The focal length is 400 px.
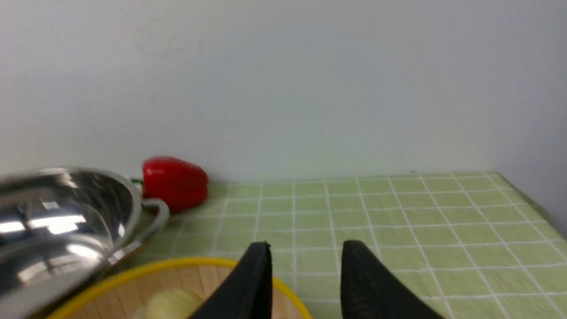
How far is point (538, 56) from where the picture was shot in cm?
53.0

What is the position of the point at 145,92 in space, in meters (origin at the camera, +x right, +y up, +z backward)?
(-0.202, 0.102, -0.555)

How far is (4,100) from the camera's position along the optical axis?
0.556 m

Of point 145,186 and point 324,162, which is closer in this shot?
point 145,186

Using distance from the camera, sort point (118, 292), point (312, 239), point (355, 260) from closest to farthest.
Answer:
point (355, 260) → point (118, 292) → point (312, 239)

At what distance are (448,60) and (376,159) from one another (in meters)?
0.170

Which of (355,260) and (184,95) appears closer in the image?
(355,260)

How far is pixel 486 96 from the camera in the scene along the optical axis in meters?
0.558

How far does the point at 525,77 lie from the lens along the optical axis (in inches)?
21.45

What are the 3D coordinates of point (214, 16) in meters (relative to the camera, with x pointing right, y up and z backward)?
(-0.097, 0.189, -0.505)

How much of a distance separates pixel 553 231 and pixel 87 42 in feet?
2.040

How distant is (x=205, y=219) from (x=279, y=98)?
0.636 feet

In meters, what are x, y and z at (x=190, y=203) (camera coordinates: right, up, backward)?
(-0.141, -0.051, -0.555)

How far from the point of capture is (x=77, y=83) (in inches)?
21.54

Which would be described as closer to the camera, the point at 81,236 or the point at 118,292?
the point at 118,292

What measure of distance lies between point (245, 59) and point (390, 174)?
0.280 m

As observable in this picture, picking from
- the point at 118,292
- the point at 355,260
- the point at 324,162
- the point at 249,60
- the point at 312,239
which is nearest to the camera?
the point at 355,260

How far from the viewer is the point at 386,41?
0.519 metres

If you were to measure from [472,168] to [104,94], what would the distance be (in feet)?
1.795

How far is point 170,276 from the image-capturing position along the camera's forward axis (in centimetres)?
36.8

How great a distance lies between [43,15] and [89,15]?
0.058m

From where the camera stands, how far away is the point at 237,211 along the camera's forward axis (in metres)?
0.555

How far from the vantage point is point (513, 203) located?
0.537 m
